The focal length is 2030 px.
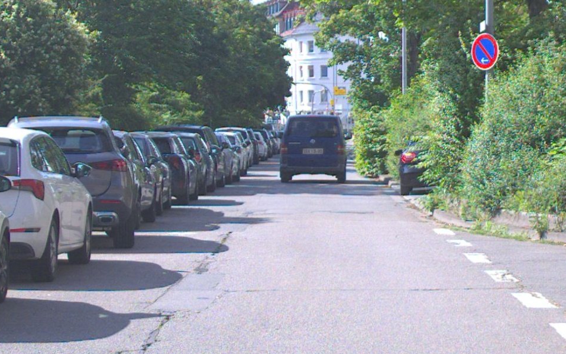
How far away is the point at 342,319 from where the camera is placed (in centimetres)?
1611

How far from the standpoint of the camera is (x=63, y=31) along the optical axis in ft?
110

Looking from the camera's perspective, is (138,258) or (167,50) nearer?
(138,258)

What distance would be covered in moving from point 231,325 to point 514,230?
13.7 metres

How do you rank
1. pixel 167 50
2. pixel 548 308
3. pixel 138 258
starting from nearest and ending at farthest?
1. pixel 548 308
2. pixel 138 258
3. pixel 167 50

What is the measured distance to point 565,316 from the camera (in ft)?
52.8

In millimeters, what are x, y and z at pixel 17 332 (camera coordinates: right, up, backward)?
(-1954, -1134, -15015)

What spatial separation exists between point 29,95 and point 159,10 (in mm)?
22416

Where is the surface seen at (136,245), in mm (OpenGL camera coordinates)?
(-1785, -829, -24847)

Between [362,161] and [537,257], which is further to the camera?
[362,161]

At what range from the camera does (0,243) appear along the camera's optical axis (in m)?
15.9

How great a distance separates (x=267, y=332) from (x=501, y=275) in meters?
5.83

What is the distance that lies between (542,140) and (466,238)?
3751mm

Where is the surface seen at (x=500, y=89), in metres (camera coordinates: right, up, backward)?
(3.65, 1.46, -33.96)

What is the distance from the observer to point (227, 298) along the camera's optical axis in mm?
18047

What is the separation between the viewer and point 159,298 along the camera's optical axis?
1797 centimetres

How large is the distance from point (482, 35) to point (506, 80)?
129 centimetres

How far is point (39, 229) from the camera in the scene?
1889 centimetres

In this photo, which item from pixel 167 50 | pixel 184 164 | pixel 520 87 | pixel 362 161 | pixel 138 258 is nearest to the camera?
pixel 138 258

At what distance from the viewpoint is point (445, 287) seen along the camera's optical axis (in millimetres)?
19220

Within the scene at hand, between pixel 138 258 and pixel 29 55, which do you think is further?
pixel 29 55

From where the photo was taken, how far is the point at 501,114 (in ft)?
105

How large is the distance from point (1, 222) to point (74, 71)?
57.6 feet
